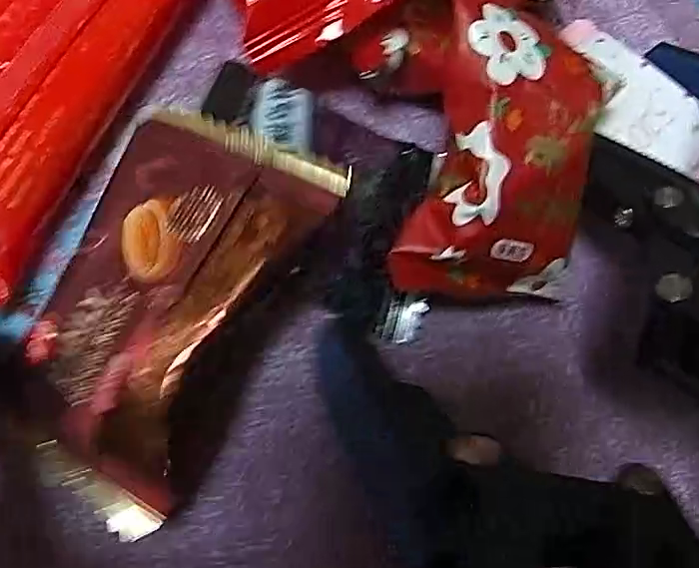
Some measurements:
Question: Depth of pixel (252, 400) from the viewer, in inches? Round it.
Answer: 5 inches.

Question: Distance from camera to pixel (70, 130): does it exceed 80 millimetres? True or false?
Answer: True.

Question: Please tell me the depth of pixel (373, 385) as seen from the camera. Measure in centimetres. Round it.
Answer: 10 centimetres.

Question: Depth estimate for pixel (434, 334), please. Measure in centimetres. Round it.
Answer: 14 centimetres.

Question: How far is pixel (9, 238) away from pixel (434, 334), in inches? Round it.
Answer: 4 inches.

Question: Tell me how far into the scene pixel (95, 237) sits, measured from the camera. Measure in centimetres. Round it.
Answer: 11 centimetres.

